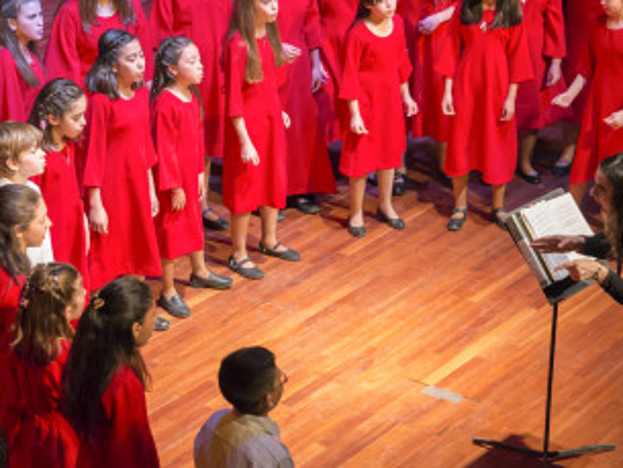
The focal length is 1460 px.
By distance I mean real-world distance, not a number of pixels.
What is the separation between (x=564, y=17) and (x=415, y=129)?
95cm

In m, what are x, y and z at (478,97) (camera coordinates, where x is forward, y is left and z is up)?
(6.48, -0.75, 0.61)

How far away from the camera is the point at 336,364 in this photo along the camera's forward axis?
5.53 metres

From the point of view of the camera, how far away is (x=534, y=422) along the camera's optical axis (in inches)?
203

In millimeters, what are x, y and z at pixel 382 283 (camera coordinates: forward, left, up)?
(6151, -302, -207)

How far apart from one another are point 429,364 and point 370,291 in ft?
2.08

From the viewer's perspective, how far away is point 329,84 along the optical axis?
6629mm

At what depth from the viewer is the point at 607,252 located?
4.39 m

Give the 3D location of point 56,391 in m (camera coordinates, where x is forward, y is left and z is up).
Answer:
(3.91, 0.68, -0.42)

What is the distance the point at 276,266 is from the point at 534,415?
1.55m

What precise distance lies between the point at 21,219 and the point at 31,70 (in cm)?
160

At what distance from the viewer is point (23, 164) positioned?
15.9 ft

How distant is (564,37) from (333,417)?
261 centimetres

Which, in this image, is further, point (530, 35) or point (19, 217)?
point (530, 35)

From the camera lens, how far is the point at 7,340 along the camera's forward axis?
13.5ft

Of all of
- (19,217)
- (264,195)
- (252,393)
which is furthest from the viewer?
(264,195)

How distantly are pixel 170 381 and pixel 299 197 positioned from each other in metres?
1.69

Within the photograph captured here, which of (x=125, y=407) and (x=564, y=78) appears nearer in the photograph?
(x=125, y=407)

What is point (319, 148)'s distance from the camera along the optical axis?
21.9 feet

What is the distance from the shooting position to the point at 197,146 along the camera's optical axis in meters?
5.74

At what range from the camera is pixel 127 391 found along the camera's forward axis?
143 inches

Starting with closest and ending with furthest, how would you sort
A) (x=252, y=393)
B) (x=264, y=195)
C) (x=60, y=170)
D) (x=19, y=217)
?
(x=252, y=393) → (x=19, y=217) → (x=60, y=170) → (x=264, y=195)

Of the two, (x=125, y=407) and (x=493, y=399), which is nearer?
(x=125, y=407)
